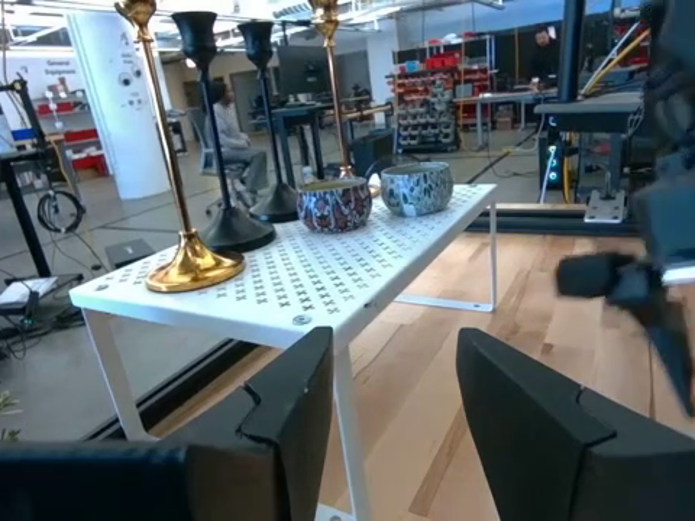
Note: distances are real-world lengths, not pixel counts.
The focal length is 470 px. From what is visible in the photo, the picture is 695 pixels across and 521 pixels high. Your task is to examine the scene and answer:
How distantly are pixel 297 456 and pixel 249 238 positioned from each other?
32.7cm

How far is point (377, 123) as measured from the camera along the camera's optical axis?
12.927 feet

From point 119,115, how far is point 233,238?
13.022 ft

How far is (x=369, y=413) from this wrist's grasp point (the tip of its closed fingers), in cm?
27.1

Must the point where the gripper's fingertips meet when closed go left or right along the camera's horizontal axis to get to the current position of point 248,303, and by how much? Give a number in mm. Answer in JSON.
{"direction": "left", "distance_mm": 69}

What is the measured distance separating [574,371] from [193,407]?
348 millimetres

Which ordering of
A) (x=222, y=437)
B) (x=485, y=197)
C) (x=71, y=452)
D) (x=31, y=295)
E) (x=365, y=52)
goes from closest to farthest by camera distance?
(x=71, y=452), (x=222, y=437), (x=485, y=197), (x=31, y=295), (x=365, y=52)

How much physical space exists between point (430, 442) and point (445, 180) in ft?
0.741

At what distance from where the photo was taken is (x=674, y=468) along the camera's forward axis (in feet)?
0.143

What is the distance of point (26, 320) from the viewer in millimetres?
2486

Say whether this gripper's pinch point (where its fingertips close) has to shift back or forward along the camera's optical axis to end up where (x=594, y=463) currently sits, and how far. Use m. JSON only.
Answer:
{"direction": "back", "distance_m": 0.054}

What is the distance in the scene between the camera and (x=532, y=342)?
0.406m

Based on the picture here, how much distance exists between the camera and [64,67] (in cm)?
379.7

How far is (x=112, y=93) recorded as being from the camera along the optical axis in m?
3.700

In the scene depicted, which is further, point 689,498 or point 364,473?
point 364,473

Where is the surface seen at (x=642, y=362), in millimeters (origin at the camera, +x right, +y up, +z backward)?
(231, -80, -359)

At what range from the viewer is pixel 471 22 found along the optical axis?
142.61 inches

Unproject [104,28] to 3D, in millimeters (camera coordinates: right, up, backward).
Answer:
(-1844, 1765, -3571)

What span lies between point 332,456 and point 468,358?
0.852 feet

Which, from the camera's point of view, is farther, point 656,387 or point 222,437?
point 656,387

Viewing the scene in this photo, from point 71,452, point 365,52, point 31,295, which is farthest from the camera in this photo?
point 365,52

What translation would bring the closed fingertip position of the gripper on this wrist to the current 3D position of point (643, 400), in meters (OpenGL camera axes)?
(0.198, -0.079, -0.216)

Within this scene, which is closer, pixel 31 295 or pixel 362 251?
pixel 362 251

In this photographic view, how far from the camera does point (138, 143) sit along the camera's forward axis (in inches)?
152.52

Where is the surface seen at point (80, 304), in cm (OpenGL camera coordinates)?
(-20.1, -3.3, -35.2)

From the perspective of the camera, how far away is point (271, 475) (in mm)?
55

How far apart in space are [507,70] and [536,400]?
4026 mm
